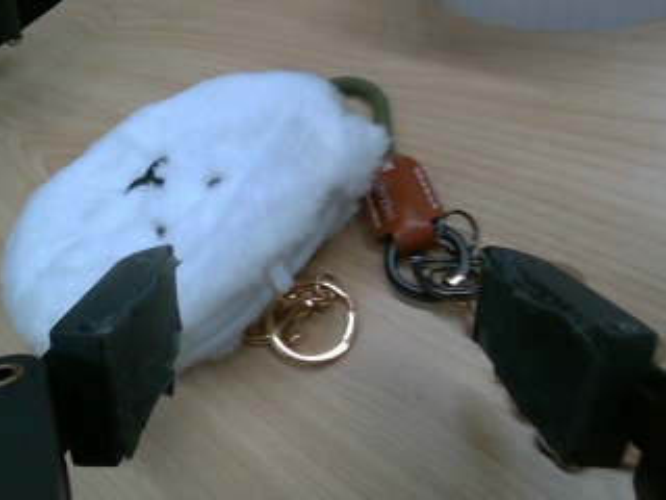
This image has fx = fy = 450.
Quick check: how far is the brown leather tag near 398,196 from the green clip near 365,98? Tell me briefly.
About 6.8 cm apart.
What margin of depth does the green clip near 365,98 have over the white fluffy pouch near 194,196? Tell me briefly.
5.2 cm behind.
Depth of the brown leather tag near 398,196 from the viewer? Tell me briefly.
Roughly 16.1 cm from the viewpoint.
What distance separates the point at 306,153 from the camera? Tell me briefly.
14.9 cm or so.
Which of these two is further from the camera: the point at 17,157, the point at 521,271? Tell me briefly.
Farther: the point at 17,157
